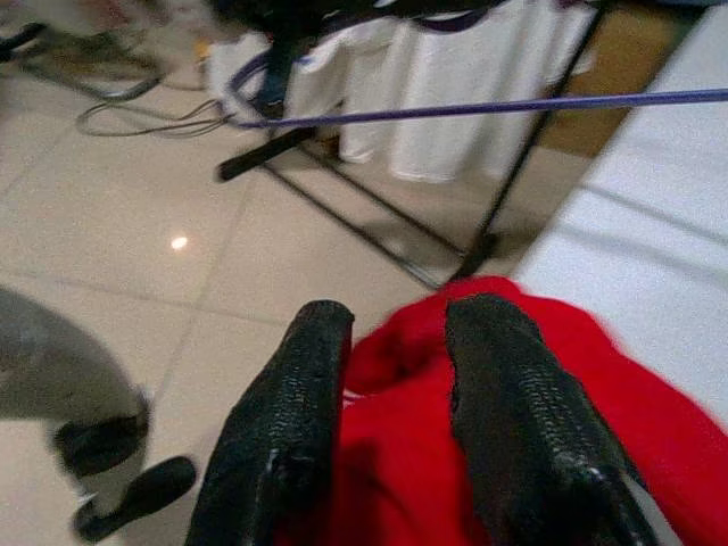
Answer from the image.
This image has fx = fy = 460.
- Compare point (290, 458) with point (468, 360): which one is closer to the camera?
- point (290, 458)
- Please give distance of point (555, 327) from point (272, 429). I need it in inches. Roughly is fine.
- about 5 inches
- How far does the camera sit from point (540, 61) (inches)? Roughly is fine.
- about 33 inches
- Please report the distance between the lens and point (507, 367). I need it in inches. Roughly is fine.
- about 3 inches
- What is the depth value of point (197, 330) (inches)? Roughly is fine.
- about 36 inches
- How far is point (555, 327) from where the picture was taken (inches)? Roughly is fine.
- about 7 inches
